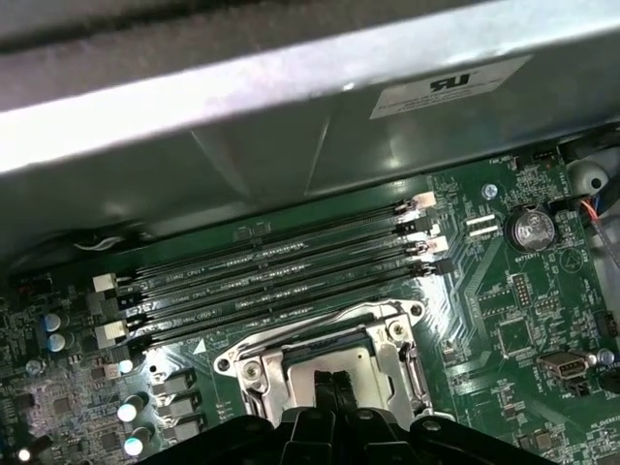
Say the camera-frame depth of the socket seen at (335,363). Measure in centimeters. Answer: about 17.4 cm
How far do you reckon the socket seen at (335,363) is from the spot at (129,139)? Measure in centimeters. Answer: about 15.7 cm
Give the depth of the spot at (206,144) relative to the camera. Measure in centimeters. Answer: about 8.4 cm
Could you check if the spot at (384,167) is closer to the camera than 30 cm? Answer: yes
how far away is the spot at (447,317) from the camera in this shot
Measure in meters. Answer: about 0.186 m
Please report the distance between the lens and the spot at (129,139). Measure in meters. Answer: about 0.034 m
